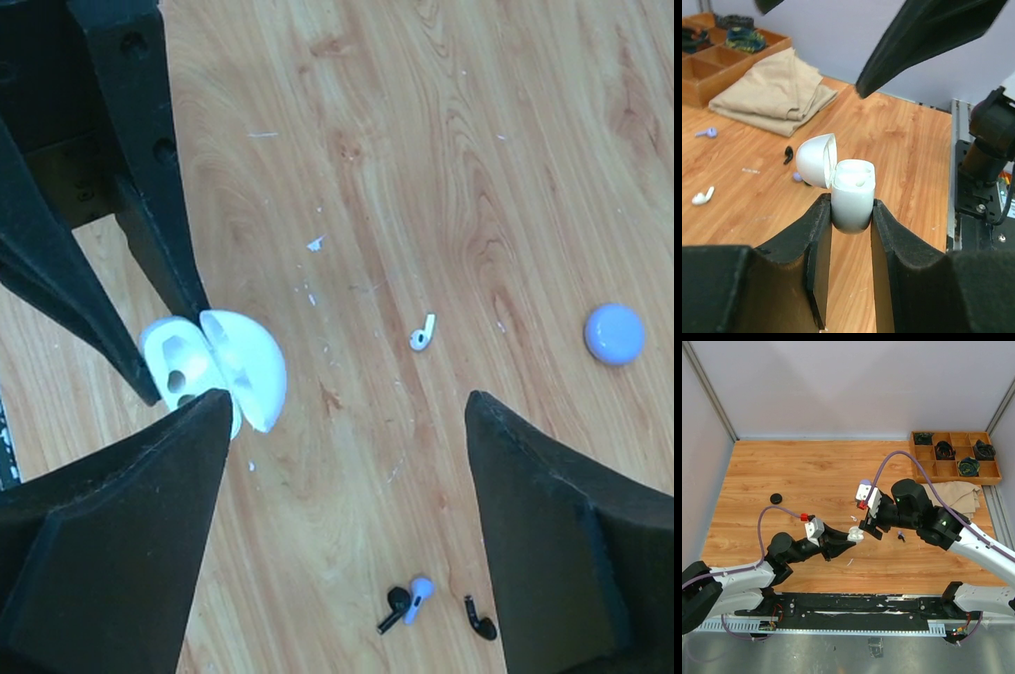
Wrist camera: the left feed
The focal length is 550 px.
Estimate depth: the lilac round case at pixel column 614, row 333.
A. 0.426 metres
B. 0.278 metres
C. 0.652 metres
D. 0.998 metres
A.
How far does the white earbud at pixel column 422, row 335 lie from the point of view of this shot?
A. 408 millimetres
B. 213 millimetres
A.
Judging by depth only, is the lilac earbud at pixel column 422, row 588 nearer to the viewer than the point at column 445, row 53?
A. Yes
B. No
A.
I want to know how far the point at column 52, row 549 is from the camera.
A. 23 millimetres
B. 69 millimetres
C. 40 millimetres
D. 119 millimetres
B.
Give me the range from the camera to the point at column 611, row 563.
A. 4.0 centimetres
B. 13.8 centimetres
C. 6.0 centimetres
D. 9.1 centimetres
C.
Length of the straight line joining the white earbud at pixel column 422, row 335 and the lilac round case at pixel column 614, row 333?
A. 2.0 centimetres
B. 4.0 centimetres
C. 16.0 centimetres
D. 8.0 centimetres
C.
